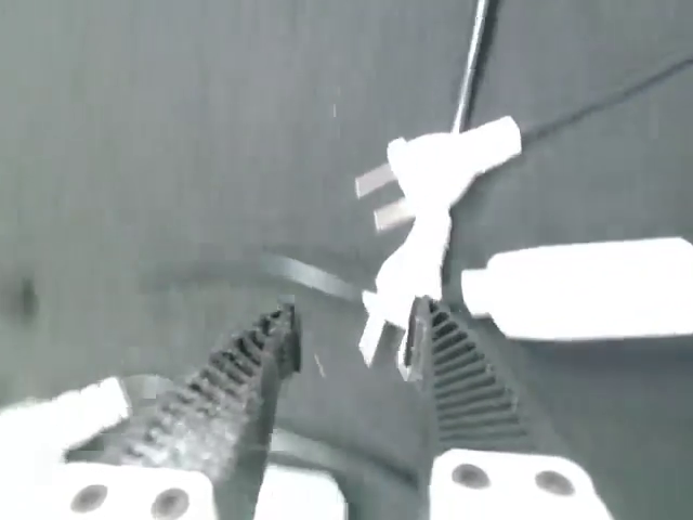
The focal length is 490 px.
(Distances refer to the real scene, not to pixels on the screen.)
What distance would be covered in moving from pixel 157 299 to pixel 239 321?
0.037 m

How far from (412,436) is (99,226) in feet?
0.492

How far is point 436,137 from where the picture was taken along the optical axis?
167 mm

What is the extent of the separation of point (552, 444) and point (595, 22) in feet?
0.444

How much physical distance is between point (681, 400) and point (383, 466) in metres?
0.091

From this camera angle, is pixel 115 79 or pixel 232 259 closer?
pixel 232 259

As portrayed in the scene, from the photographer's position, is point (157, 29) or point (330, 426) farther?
point (157, 29)

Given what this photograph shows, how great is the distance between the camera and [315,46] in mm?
183

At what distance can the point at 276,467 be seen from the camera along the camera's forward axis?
175 mm

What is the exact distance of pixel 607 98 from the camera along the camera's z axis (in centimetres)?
15.3

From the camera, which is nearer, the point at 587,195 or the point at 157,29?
the point at 587,195

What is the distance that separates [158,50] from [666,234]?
0.197 meters

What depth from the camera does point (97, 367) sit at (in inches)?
7.92

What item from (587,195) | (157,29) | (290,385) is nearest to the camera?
(587,195)

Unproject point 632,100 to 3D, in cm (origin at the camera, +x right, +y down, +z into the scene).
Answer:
(8.9, -4.6, 15.1)

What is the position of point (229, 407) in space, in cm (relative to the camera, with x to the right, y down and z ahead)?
(-2.1, 2.9, 9.2)

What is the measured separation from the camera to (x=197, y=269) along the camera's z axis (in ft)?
0.626

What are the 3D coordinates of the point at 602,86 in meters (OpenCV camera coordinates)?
(0.082, -0.052, 0.154)

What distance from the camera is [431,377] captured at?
0.099 m

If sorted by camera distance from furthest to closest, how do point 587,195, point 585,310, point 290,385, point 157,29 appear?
point 157,29
point 290,385
point 587,195
point 585,310

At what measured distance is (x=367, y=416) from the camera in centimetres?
16.7

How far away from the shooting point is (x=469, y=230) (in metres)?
0.162

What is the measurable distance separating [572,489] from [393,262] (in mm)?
100
